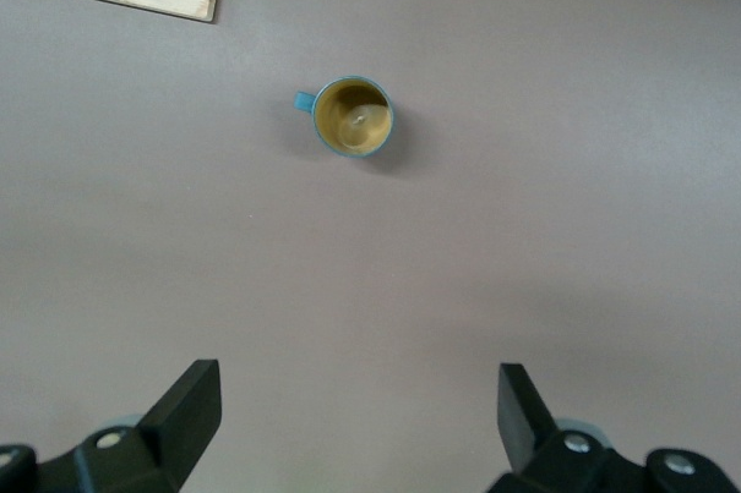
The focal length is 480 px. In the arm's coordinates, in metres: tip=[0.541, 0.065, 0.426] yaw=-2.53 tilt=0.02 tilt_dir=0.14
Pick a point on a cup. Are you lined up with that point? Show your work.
Cup: pixel (352, 113)
Going straight down, the gripper lands at: (389, 213)
Gap right in the image ≈ -0.042 m
Gap up in the image ≈ 0.123 m
Image right, in the arm's axes = (cos(yaw), sin(yaw)) = (cos(-2.53), sin(-2.53)) = (-0.819, -0.574)
Image up, in the arm's axes = (-sin(yaw), cos(yaw)) = (0.574, -0.819)
Move = gap right * image right + gap up * image up = -0.042 * (-0.819, -0.574) + 0.123 * (0.574, -0.819) = (0.105, -0.077) m
Goal = tip + move = (0.541, 0.065) + (0.105, -0.077) = (0.646, -0.012) m
Length of the move = sqrt(0.105^2 + (-0.077)^2) = 0.130 m
Lined up (within 0.02 m)? 0.130 >= 0.02, so no
